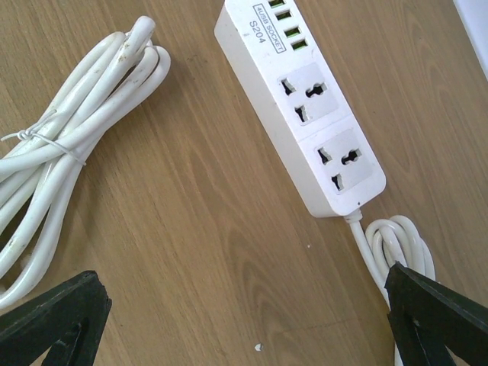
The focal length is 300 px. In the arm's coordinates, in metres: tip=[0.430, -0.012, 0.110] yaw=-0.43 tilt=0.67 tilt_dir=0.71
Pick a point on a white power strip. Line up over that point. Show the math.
White power strip: at (270, 47)
Where the gripper would land: (197, 258)
Offset right in the picture: about 0.038 m
Offset up in the picture: about 0.131 m
Picture right, in the arm's axes = (cos(yaw), sin(yaw)) = (cos(-0.43), sin(-0.43)) = (0.909, -0.417)
Picture up, in the arm's axes = (-sin(yaw), cos(yaw)) = (0.417, 0.909)
Move = offset right * picture right + offset up * picture up = 0.038 * (0.909, -0.417) + 0.131 * (0.417, 0.909) = (0.089, 0.103) m
Target = tip + move = (0.430, -0.012) + (0.089, 0.103) = (0.519, 0.091) m
Distance to move = sqrt(0.089^2 + 0.103^2) = 0.136 m
Lined up already (within 0.02 m)? 0.136 >= 0.02, so no
